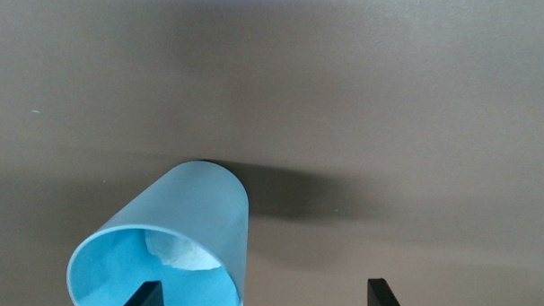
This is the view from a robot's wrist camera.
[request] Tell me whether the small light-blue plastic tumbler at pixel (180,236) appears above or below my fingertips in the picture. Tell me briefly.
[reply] The small light-blue plastic tumbler at pixel (180,236) appears above the fingertips in the picture.
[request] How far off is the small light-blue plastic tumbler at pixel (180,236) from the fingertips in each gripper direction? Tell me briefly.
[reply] Approximately 3.3 centimetres left, 3.1 centimetres up and 2.2 centimetres back.
